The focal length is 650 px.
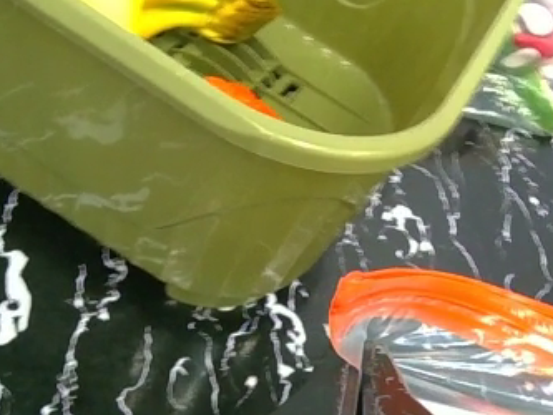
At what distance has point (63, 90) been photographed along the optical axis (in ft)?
0.864

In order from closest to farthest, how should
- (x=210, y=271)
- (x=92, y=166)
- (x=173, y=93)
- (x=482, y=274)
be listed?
(x=173, y=93) < (x=92, y=166) < (x=210, y=271) < (x=482, y=274)

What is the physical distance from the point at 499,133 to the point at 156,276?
1.134ft

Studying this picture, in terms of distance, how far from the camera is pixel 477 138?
0.537 metres

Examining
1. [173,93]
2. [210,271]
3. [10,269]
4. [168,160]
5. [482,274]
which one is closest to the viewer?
[173,93]

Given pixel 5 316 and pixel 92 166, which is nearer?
pixel 92 166

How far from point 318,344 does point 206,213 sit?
0.433ft

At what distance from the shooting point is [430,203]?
0.472m

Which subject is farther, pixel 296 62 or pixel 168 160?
pixel 296 62

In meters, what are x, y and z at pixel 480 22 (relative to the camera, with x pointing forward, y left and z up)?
(0.374, -0.118, 0.107)

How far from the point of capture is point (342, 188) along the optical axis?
0.262 m

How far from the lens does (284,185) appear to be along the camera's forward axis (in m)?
0.251

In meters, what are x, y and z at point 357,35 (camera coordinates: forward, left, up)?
(0.477, -0.060, 0.123)

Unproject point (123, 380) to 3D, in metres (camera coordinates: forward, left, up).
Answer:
(0.329, 0.076, -0.087)

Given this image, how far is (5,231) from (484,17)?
0.288m

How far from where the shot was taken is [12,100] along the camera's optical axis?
28.8 cm

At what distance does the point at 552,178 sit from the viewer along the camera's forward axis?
54.0 centimetres

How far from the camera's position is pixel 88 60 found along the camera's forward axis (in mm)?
243

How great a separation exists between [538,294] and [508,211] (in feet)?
0.246

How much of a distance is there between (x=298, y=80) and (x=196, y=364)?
22.0cm

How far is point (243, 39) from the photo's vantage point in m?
0.450

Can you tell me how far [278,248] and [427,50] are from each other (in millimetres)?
202

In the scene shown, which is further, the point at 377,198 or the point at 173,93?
the point at 377,198
